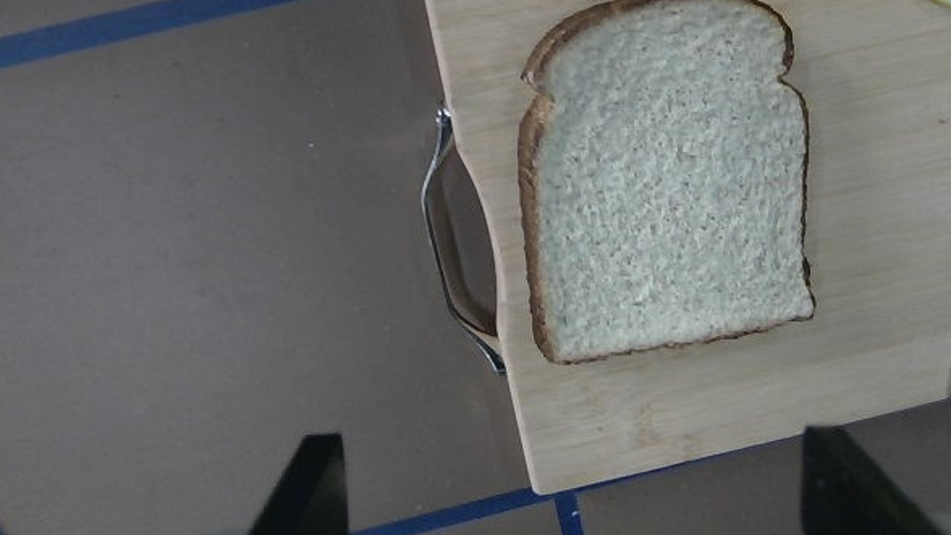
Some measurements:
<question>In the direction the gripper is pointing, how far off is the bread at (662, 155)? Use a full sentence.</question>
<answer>The axial distance from the jaws to the bread at (662, 155) is 4.5 in.</answer>
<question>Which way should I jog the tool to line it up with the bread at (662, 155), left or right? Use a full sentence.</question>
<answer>Measured against the claw, the bread at (662, 155) lies right.</answer>
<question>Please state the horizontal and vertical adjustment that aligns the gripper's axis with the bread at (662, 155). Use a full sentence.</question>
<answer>Aligning the claw with the bread at (662, 155) in the gripper's own frame takes 1.6 in to the right and 2.1 in up.</answer>
